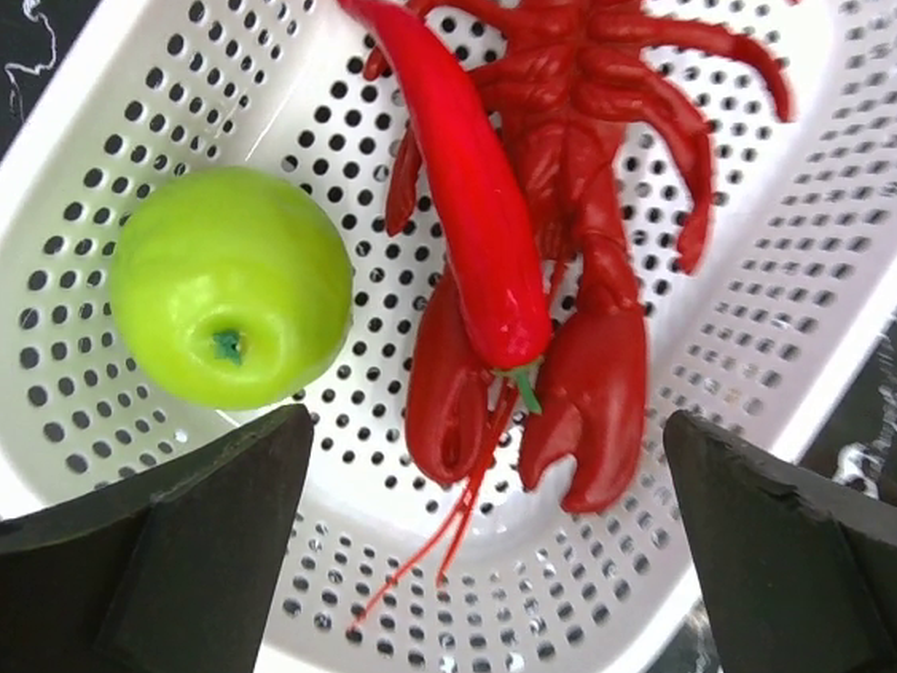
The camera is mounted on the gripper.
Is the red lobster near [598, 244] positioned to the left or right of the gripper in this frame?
Easy: right.
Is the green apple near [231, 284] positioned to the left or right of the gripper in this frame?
Easy: left.
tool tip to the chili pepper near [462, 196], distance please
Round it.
My estimate: 9 cm.
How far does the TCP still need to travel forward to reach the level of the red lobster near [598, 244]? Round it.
Estimated 9 cm.
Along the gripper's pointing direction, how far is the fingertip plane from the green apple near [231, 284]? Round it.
5 cm in the pointing direction.
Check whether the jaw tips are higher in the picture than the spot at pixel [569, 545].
Yes.
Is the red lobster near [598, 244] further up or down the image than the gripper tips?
In the image, the red lobster near [598, 244] appears further up.
